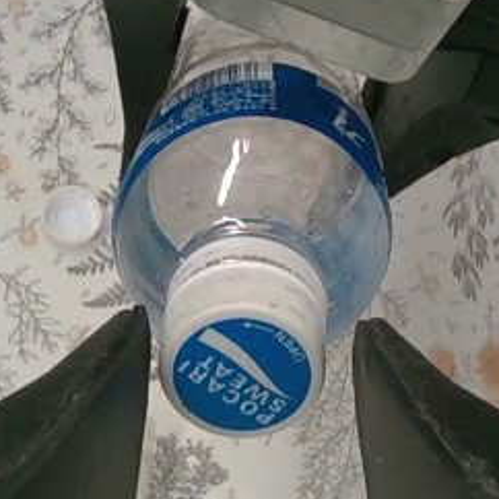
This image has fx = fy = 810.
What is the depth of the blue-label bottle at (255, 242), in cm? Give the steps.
Actual size ~ 6.1 cm
Edges: (120, 188), (376, 290)
Apparent size = sqrt((376 - 120)**2 + (290 - 188)**2) = 276 px
Depth = focal length * actual size / apparent size = 810 * 6.1 / 276 = 17.9 cm
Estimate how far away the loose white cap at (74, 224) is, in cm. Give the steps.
Actual size ~ 3.3 cm
Edges: (74, 186), (74, 246)
Apparent size = 246 - 186 = 60 px
Depth = focal length * actual size / apparent size = 810 * 3.3 / 60 = 44.5 cm
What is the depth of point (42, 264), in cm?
42.1
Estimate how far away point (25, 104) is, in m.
0.444
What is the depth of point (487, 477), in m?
0.077
